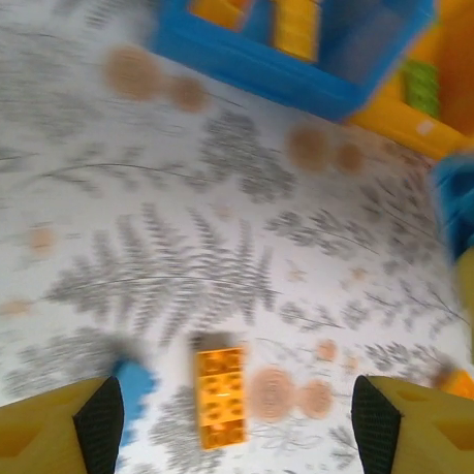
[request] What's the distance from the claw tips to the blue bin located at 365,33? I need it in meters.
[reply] 0.281 m from the fingertips.
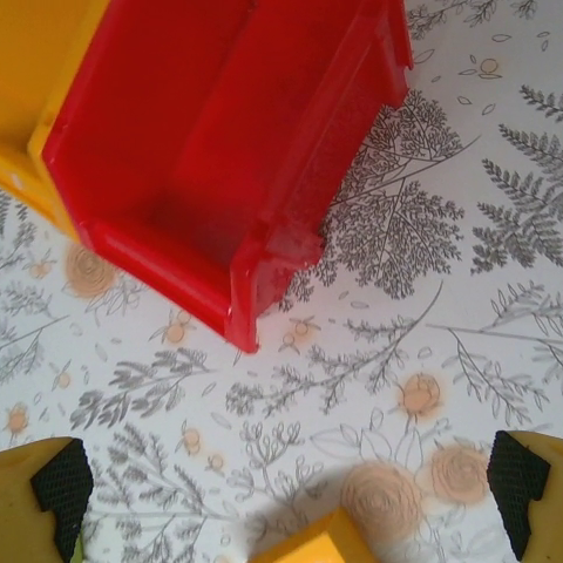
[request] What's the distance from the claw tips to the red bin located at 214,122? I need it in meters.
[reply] 0.219 m from the fingertips.
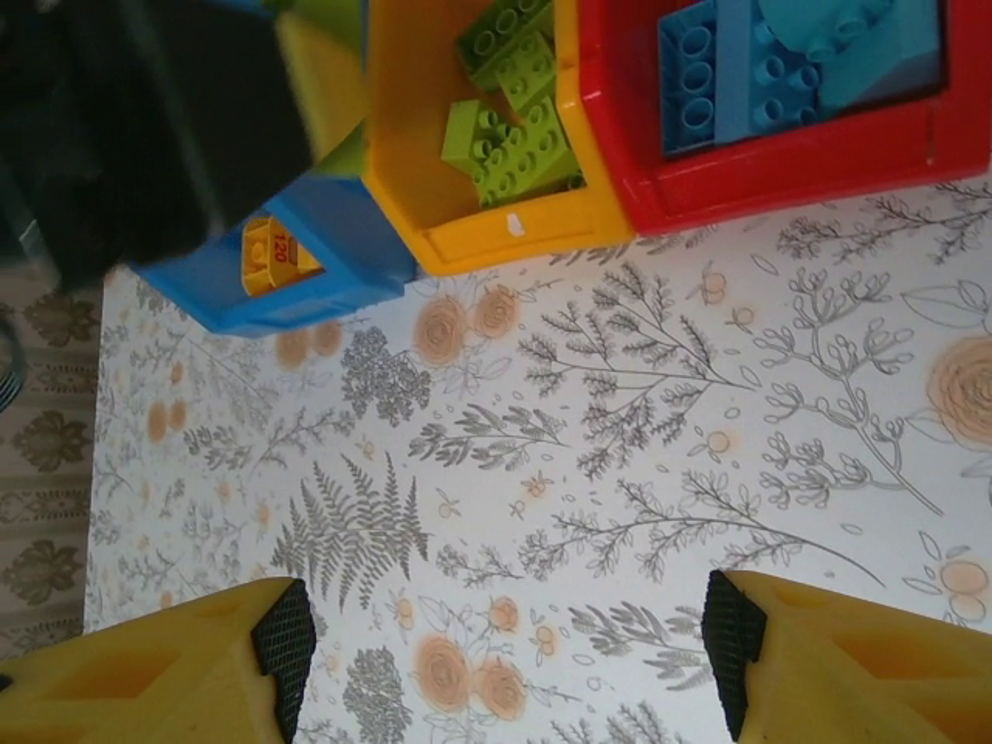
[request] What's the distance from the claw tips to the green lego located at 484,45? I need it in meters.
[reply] 0.321 m from the fingertips.
